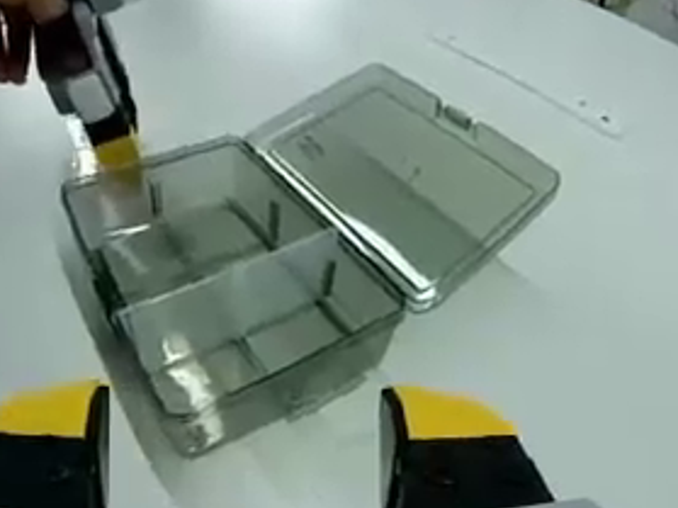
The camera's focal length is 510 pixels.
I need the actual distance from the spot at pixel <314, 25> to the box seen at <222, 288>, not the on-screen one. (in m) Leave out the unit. 0.501
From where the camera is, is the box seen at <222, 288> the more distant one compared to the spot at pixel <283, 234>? No.
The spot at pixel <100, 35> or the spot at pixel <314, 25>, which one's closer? spot at pixel <100, 35>
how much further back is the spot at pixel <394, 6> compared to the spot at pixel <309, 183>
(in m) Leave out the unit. 0.427
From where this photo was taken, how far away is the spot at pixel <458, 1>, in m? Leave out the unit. 0.800
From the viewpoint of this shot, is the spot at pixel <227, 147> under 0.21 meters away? No.
